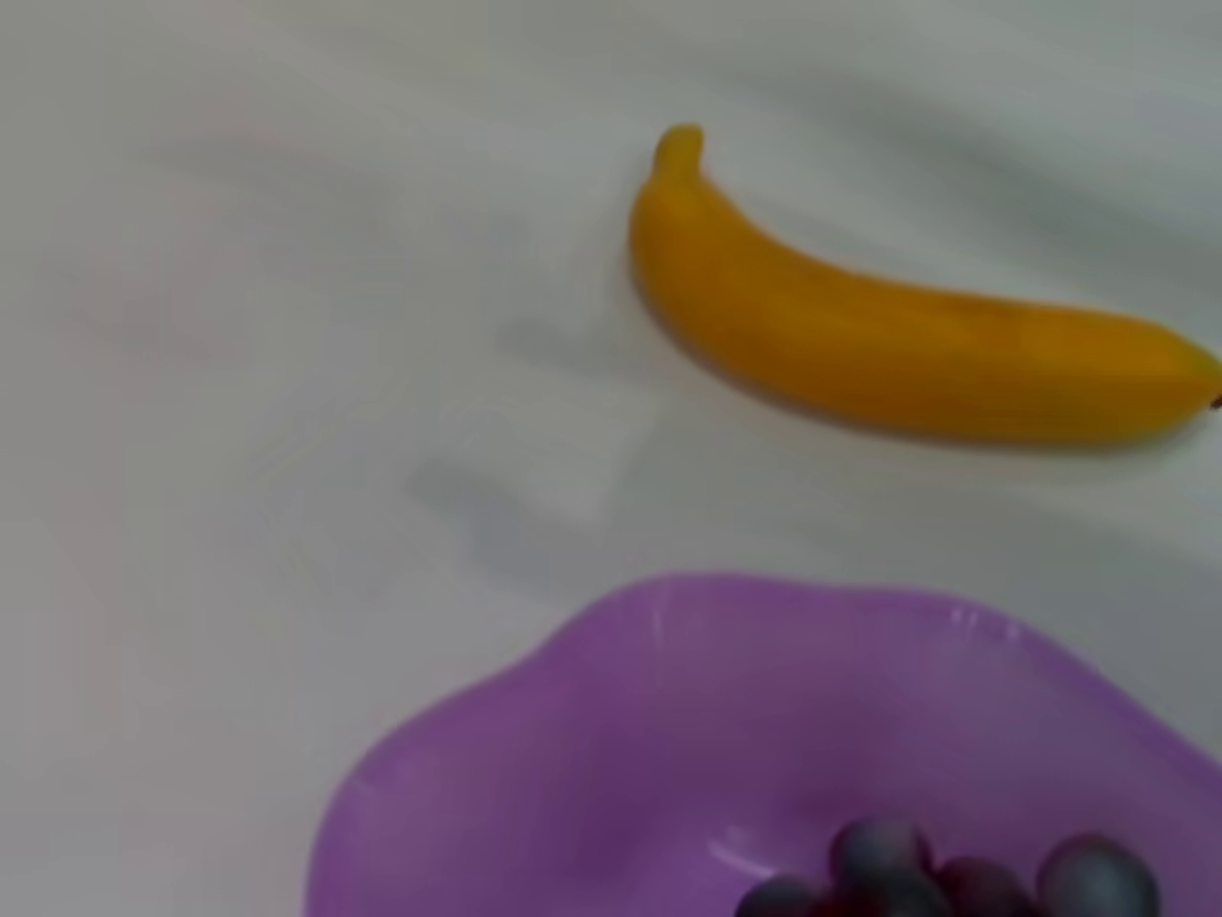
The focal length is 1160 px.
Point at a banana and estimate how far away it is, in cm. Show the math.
Position in the image: (871, 352)
Endpoints: (631, 217), (1143, 437)
Size in the image = sqrt((1143 - 631)^2 + (437 - 217)^2) = 557 px
True size: about 17.5 cm
Depth = focal length * true size / size in the image = 1160 * 17.5 / 557 = 36.4 cm
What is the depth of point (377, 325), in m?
0.389
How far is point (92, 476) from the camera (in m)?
0.350
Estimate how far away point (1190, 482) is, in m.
0.367
